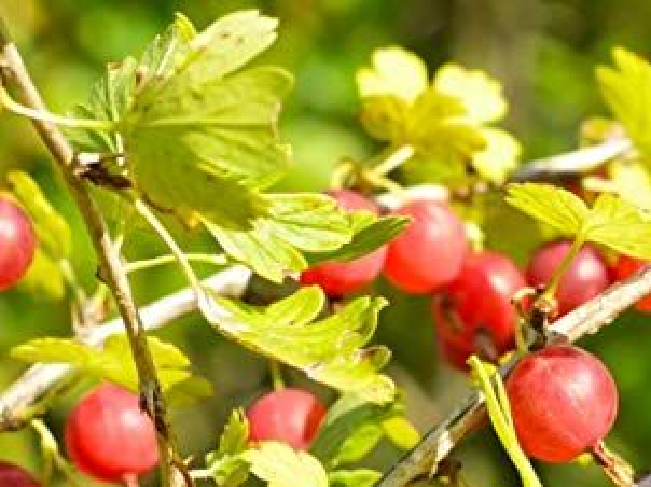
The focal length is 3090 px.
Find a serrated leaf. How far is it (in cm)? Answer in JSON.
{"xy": [210, 121], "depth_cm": 40.3}
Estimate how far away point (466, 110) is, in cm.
58.7
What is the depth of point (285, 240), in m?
0.443
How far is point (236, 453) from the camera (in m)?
0.477
